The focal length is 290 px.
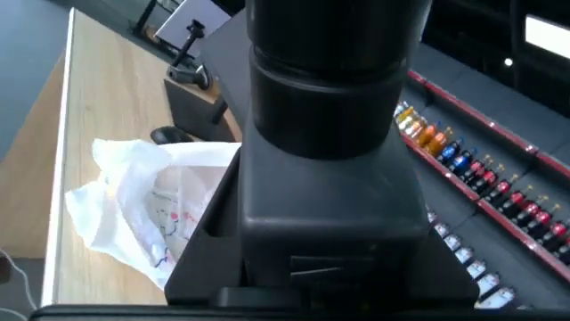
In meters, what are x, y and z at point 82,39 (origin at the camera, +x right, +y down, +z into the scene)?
(-0.467, -0.280, 0.663)

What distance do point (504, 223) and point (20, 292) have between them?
2184mm

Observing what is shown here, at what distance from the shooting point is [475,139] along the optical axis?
1.995 metres

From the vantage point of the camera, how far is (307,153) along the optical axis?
0.222 ft

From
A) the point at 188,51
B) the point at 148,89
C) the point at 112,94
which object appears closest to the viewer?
the point at 112,94

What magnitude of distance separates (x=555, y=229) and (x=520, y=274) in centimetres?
32.8

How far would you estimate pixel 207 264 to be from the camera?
0.072m

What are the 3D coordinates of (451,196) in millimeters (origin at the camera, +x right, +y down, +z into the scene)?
(1116, 237, 1946)

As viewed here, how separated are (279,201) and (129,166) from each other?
0.344m

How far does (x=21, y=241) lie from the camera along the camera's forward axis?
1.044 m

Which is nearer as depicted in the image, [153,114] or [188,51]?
[153,114]

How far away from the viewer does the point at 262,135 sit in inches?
2.87

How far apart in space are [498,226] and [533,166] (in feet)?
1.404

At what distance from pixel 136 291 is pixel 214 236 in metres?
0.280

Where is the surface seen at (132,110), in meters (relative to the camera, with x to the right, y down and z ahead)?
(-0.304, -0.101, 0.574)

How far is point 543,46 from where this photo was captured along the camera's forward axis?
3428 mm

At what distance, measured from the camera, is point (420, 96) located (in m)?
2.323

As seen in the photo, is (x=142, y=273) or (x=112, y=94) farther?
(x=112, y=94)

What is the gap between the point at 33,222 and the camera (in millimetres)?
1017

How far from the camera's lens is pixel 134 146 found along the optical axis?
365 mm

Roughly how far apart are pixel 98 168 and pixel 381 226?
0.435m

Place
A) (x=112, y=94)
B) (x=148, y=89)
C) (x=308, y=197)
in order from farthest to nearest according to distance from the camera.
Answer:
(x=148, y=89), (x=112, y=94), (x=308, y=197)

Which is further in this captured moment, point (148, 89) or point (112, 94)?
point (148, 89)
